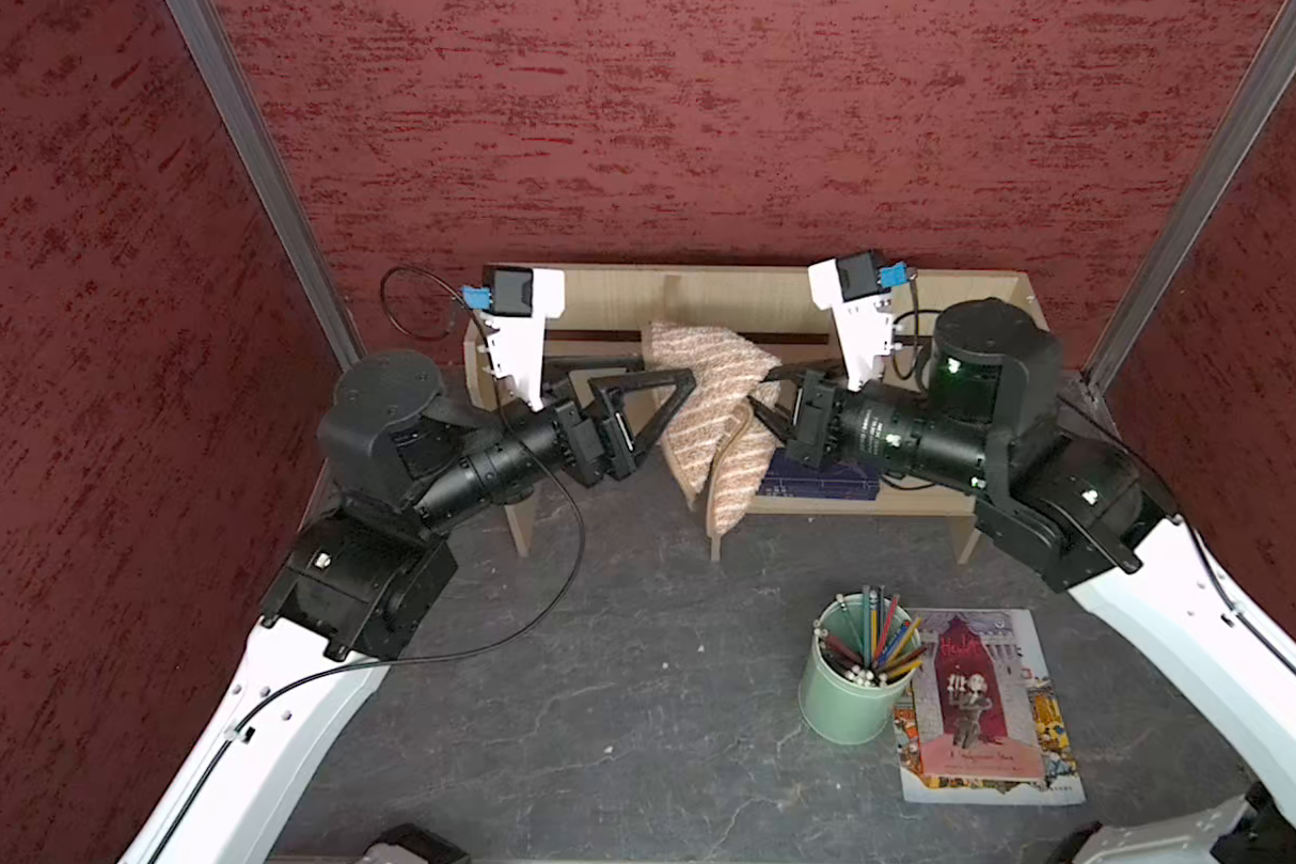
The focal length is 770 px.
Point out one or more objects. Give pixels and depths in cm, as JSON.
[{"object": "mint green pencil cup", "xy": [863, 649], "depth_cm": 82.9}, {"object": "bundle of coloured pencils", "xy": [874, 649], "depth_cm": 82.5}]
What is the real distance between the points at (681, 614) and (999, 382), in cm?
61.3
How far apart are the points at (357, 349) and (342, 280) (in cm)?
12.1
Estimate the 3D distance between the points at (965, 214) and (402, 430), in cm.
87.6
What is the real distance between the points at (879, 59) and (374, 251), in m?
0.722
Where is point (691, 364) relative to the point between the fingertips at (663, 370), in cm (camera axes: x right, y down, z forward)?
2.0, -0.5, 1.2
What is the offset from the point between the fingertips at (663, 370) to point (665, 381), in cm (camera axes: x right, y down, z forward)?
0.3, 1.2, -4.7
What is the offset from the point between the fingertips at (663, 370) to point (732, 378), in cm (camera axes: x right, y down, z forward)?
5.0, 0.7, -0.8
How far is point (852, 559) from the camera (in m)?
1.028
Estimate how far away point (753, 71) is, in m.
0.893
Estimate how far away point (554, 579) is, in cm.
100.1
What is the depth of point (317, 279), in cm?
110.1
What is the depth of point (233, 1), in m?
0.843
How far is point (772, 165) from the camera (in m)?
0.988
